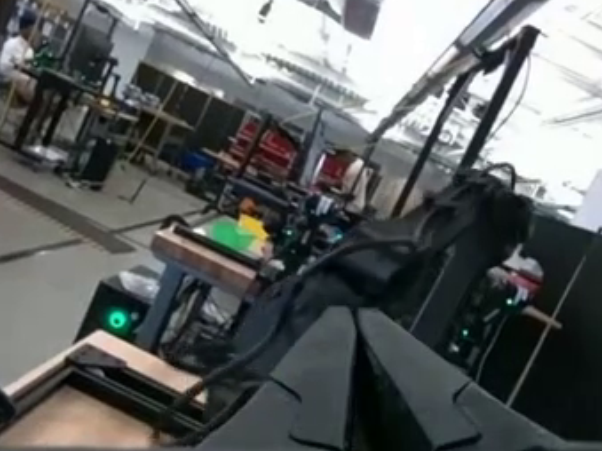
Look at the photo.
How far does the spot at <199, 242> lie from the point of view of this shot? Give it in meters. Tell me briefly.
It's about 1.84 metres away.

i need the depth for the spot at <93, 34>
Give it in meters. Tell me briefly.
Somewhere near 5.56 metres.

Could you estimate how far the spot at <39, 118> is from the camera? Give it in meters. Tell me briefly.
Maybe 5.86 metres.

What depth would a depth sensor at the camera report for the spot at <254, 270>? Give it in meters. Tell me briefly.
Maybe 1.76 metres.

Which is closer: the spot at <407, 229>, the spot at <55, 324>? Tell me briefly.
It's the spot at <407, 229>.

